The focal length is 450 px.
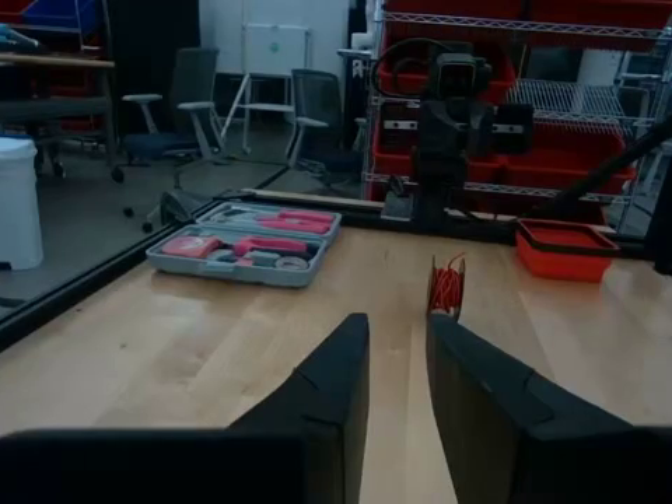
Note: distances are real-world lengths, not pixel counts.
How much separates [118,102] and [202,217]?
3.42m

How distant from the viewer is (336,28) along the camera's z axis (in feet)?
14.71

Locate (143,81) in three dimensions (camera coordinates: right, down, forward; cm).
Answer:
(-152.6, -135.2, 365.8)

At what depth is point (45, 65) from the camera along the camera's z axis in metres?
3.17

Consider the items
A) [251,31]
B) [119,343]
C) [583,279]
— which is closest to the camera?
[119,343]

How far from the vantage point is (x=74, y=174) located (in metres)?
3.68

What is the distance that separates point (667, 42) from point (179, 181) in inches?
123.78

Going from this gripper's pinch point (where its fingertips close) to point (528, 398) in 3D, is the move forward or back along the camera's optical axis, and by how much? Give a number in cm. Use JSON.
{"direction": "back", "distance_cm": 4.5}

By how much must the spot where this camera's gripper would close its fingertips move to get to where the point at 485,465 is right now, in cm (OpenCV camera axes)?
(0.8, 1.3, -4.1)

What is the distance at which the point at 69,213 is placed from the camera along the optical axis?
2852 millimetres

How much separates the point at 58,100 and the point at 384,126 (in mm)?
3415

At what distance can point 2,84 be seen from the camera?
3.18 meters

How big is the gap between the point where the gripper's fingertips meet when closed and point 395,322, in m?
0.36

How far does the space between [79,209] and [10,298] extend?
113.5 centimetres

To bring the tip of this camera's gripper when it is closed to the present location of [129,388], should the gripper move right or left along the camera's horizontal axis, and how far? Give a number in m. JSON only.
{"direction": "left", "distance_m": 0.172}

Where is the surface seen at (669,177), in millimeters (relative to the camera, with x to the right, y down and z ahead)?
(551, -124, 717)

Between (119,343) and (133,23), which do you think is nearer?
(119,343)

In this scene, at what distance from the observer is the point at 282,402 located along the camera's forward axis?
0.209ft

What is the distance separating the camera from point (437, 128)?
53.0 centimetres

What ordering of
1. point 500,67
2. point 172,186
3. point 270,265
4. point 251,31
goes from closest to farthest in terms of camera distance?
point 270,265 → point 500,67 → point 172,186 → point 251,31

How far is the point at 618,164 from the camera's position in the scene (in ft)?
2.40

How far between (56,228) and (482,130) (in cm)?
270.6

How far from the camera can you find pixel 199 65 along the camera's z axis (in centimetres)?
297.6

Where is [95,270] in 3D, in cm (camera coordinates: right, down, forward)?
(-26.2, 2.1, 50.4)

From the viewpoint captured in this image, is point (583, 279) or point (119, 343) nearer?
point (119, 343)

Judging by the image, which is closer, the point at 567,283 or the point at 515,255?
the point at 567,283

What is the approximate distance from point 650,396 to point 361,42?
89.55 inches
